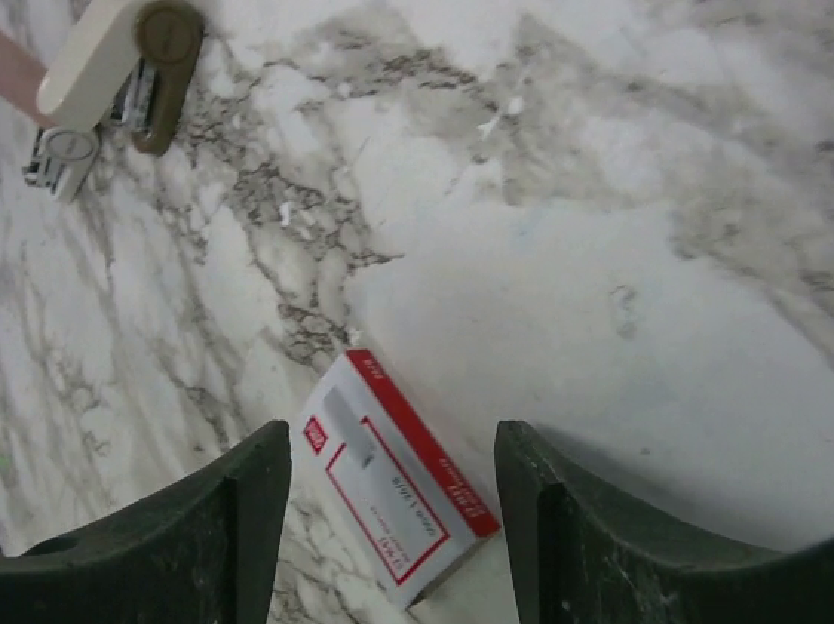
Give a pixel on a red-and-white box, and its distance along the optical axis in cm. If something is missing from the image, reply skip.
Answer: [396, 497], 16.5 centimetres
